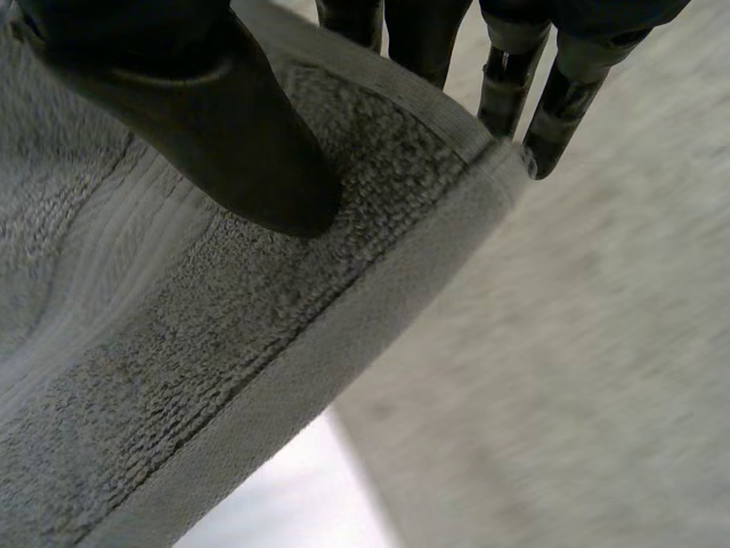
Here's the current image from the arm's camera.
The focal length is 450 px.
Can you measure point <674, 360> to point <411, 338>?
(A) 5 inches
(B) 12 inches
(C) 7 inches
B
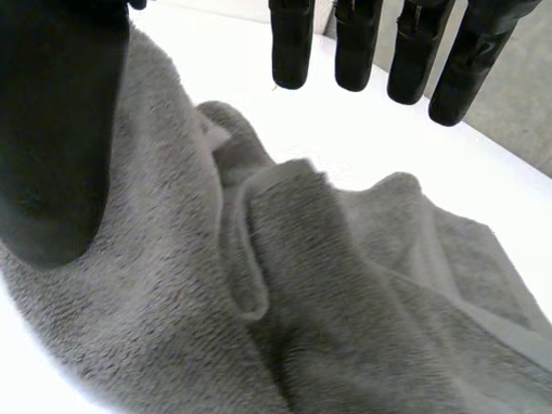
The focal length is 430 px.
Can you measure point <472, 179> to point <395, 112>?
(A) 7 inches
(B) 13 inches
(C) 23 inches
A
